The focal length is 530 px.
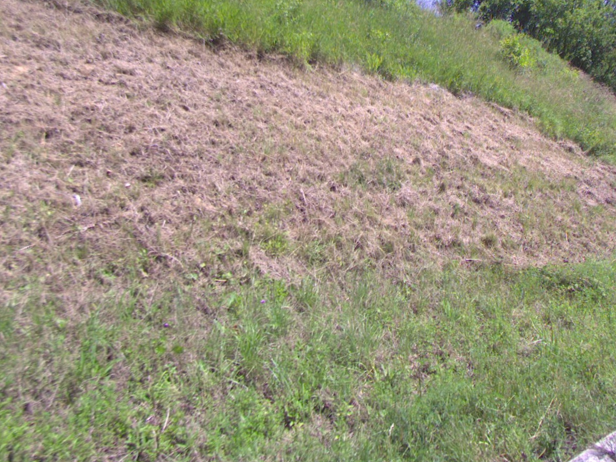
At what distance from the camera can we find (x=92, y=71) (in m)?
5.22

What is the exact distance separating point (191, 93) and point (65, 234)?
2521mm

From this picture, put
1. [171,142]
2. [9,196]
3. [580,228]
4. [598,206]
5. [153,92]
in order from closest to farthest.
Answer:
[9,196] → [171,142] → [153,92] → [580,228] → [598,206]

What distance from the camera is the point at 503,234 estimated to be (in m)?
6.01

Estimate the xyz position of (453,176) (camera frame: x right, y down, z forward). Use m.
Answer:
(1.88, -0.67, 6.67)

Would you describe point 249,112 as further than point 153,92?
Yes

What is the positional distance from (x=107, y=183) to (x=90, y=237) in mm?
622

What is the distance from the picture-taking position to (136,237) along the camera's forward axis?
3.74m

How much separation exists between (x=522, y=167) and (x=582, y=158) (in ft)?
10.2

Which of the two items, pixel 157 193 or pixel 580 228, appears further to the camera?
pixel 580 228

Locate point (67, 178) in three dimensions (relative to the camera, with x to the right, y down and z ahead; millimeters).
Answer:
(-1730, -373, 3945)

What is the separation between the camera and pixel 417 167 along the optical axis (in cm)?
642

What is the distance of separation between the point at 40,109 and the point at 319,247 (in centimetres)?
250

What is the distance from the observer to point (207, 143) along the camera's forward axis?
16.7 ft

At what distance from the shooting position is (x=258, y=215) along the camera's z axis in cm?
445

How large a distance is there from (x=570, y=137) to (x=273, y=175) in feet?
27.6

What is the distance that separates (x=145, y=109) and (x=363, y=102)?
346 cm

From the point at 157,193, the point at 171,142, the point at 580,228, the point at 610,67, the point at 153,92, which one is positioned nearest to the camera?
the point at 157,193

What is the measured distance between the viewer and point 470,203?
20.7 ft

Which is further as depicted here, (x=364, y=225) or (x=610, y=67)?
(x=610, y=67)

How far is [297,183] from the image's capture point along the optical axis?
201 inches

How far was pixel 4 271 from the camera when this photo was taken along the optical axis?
10.2 ft

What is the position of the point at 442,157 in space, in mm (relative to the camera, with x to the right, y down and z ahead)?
(1861, -966, 7070)
